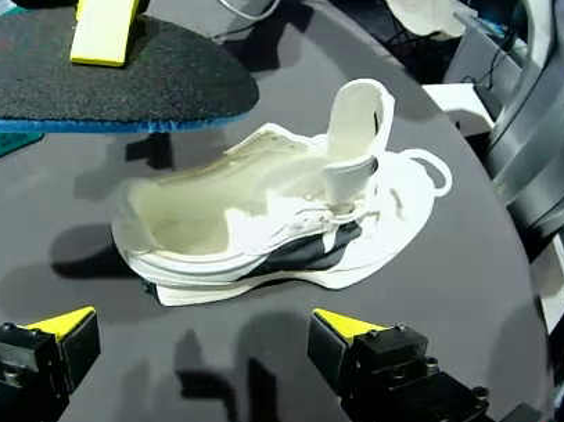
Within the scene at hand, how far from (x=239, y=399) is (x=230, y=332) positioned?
0.060 meters

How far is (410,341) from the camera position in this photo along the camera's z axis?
0.245 ft

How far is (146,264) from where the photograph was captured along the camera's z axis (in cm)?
17.1

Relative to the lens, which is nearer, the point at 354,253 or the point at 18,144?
the point at 354,253

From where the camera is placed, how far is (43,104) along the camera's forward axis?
0.063m

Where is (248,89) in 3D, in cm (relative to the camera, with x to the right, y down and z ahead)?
(-1.3, -5.5, 12.5)

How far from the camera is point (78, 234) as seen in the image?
25.5 centimetres

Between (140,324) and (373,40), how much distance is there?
605 millimetres

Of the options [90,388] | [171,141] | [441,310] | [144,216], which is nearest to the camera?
[144,216]

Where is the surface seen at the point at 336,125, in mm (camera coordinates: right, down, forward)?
(37, -55, 184)

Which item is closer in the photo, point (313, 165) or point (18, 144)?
point (313, 165)

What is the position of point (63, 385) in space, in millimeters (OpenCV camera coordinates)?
(-59, 51, 55)

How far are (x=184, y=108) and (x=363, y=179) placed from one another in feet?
0.334

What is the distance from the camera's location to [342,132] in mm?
186

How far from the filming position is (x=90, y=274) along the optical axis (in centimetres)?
23.8

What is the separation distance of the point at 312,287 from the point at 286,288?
0.024m

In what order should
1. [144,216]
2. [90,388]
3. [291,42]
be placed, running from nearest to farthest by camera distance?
1. [144,216]
2. [90,388]
3. [291,42]

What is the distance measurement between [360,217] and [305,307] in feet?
0.310

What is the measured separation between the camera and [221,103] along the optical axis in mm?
108

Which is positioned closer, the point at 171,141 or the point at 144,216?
the point at 144,216

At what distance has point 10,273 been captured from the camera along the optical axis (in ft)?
0.715

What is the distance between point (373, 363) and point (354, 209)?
0.450 feet

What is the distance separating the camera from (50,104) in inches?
2.53
